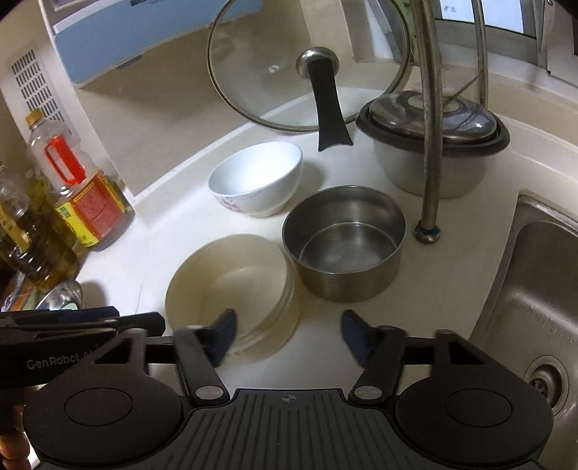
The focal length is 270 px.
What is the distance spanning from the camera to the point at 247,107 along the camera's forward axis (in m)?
0.446

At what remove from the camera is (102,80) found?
26.2cm

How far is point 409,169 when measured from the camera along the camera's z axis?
275 mm

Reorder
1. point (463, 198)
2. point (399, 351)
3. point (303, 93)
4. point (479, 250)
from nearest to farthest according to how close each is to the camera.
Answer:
point (399, 351)
point (479, 250)
point (463, 198)
point (303, 93)

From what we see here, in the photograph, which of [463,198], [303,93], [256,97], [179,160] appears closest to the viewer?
[463,198]

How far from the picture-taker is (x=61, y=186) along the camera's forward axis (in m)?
0.333

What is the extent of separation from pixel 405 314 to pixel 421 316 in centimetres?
1.4

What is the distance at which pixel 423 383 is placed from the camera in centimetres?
5.8

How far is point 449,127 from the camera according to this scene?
0.225 metres

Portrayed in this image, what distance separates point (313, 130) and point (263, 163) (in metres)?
0.191

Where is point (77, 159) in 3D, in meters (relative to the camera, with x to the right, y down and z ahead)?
(-0.347, -0.159, 0.336)

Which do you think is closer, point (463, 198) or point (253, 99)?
point (463, 198)

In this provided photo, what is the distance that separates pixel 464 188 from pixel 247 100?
38.8 cm

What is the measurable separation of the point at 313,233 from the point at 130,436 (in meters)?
0.266

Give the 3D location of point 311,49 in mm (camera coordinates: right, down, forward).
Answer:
(38, -294, 307)

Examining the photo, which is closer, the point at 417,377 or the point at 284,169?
the point at 417,377

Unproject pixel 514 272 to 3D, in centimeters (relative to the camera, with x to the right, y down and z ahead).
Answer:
(37.3, 2.8, 32.5)

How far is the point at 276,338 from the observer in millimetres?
218

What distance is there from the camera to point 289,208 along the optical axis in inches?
13.70

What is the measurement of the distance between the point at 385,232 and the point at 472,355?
0.715 feet

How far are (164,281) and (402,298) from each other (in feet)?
0.894

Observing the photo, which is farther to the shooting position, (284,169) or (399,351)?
(284,169)

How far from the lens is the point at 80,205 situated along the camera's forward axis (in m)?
0.353
